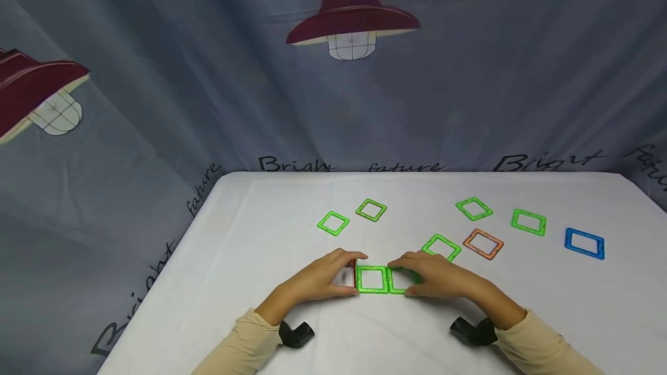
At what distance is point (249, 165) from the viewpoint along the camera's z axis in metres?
0.700

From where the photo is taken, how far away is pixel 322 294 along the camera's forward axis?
0.396m

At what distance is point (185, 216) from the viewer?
0.594 meters

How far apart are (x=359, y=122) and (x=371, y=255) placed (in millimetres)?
304

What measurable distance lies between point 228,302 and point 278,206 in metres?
0.247

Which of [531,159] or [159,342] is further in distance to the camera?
[531,159]

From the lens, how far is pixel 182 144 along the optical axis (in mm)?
567

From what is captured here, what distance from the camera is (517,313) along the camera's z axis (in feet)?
1.000

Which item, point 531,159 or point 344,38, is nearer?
point 344,38

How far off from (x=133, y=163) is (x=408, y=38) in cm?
53.3

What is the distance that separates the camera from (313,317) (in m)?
0.418

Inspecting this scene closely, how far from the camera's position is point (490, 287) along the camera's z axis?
0.336 m

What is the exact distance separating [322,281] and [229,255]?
0.232 meters

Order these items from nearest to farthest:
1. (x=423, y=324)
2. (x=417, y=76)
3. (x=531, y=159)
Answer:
(x=423, y=324)
(x=417, y=76)
(x=531, y=159)

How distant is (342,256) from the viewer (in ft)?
1.399

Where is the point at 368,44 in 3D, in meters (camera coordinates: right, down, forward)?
(0.069, -0.257, 0.401)

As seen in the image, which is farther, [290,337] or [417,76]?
[417,76]

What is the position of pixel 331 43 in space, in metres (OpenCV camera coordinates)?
(0.010, -0.262, 0.404)

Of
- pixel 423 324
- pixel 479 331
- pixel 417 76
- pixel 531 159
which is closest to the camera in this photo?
pixel 479 331

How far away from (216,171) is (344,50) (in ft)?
1.668

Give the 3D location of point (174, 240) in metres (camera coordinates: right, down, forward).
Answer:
(-0.344, 0.134, 0.561)

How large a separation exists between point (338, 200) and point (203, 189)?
37.2 cm

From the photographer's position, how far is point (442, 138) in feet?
1.818
